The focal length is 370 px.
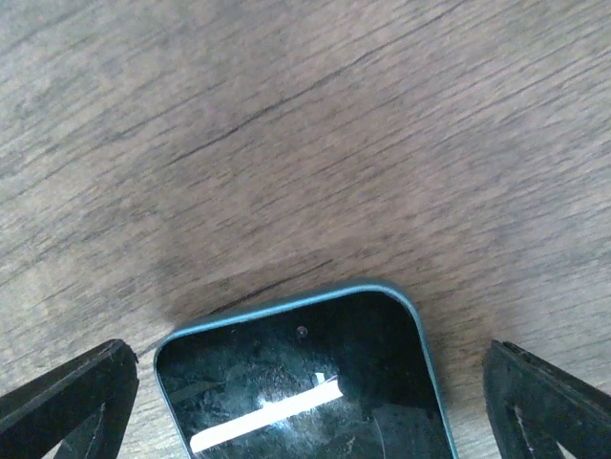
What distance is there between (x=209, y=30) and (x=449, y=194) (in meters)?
0.073

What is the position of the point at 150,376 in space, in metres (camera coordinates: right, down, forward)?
(-0.046, 0.044, 0.111)

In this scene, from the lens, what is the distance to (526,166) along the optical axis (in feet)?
0.295

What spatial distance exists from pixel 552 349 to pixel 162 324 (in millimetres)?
107

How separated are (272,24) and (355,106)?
2.8 centimetres

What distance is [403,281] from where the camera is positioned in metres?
0.098

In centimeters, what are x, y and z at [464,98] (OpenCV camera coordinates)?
(3.9, -3.1, 8.9)

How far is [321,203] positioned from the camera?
0.317 feet

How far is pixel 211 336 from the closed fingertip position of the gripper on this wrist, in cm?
2.6

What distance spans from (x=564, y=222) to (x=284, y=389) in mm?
82

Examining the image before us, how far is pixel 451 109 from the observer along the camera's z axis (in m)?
0.089

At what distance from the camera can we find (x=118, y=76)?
0.317 feet

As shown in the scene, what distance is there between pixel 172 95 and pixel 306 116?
36 mm

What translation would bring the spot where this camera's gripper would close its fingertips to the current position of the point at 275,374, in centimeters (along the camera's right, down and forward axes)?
(-0.9, 0.3, 0.1)

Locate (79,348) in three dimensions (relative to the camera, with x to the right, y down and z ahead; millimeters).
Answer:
(-68, 36, 112)

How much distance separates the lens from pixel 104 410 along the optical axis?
0.082 meters

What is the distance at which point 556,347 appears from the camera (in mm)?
97

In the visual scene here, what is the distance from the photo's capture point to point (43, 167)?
103 millimetres

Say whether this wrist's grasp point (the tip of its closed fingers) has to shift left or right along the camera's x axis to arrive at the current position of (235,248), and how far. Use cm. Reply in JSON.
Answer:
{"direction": "left", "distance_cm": 2.0}

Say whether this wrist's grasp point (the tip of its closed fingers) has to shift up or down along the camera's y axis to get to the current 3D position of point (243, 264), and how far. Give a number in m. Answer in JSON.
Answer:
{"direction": "up", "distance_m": 0.025}

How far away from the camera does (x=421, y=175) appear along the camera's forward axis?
0.304 ft
